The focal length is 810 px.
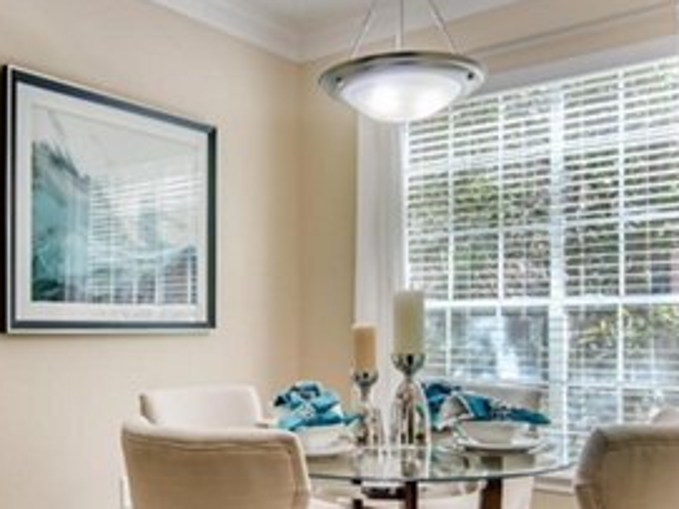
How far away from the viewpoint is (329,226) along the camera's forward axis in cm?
413

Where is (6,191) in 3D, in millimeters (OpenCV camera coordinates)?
(-1161, -219, 2722)

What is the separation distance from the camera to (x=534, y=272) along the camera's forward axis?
3541mm

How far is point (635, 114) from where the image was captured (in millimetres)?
3387

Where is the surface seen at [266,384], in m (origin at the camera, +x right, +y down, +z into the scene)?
(-0.36, 0.64, 3.91)

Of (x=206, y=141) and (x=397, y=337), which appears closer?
(x=397, y=337)

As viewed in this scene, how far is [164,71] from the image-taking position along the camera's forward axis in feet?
11.3

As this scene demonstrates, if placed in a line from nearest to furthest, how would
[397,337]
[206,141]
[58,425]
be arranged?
[397,337] < [58,425] < [206,141]

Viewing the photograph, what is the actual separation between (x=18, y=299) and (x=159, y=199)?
81cm

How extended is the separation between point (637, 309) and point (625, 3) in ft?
3.86

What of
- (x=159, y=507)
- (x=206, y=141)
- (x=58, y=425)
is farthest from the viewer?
(x=206, y=141)

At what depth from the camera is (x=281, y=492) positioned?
1604 mm

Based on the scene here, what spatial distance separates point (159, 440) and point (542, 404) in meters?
1.87

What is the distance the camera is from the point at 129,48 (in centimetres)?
330

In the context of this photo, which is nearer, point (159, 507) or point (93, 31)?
point (159, 507)

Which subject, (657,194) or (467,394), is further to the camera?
(657,194)

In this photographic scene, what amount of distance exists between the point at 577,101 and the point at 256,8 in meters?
1.48

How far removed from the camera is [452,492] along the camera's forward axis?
2826 mm

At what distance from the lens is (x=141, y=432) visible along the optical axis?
1.67 metres

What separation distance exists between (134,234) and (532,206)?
168cm

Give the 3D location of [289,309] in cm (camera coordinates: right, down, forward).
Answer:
(-26, 29, 410)

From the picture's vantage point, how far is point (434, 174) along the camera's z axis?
385 cm

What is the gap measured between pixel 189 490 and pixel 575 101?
8.34ft
